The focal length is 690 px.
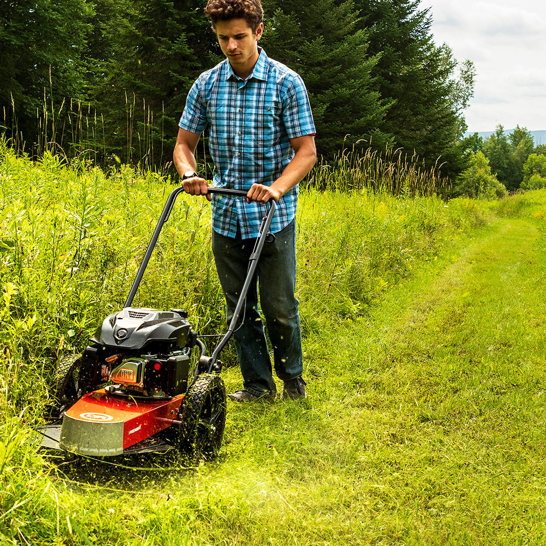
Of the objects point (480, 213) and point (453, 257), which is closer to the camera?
point (453, 257)

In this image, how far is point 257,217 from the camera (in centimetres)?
437

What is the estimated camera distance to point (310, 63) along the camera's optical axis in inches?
902

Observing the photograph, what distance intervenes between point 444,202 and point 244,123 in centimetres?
1687

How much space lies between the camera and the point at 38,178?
20.1 feet

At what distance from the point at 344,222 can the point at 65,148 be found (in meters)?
7.16

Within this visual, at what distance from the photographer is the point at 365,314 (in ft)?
25.3

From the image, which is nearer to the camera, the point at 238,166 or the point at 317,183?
the point at 238,166

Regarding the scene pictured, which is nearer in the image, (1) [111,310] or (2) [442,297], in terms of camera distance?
(1) [111,310]

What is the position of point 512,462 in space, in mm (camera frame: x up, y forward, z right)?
(-1052, 3908, 1326)

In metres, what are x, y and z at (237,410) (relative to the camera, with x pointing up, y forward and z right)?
(-0.90, 4.52, -0.24)

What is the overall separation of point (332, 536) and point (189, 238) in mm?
3470

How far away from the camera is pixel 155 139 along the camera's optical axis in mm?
20571

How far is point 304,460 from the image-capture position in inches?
150

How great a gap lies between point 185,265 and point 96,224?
87 centimetres

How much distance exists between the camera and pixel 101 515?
9.30 ft

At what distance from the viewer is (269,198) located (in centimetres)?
392

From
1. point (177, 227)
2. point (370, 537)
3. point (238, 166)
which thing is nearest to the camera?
point (370, 537)

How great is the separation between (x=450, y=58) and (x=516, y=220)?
4600 cm

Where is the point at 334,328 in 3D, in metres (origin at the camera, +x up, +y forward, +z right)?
(-0.55, 6.96, 0.61)

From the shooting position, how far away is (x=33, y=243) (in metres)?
4.44

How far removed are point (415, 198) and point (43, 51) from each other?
64.6 feet

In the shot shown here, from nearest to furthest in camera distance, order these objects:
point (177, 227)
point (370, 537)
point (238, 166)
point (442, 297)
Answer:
point (370, 537) < point (238, 166) < point (177, 227) < point (442, 297)
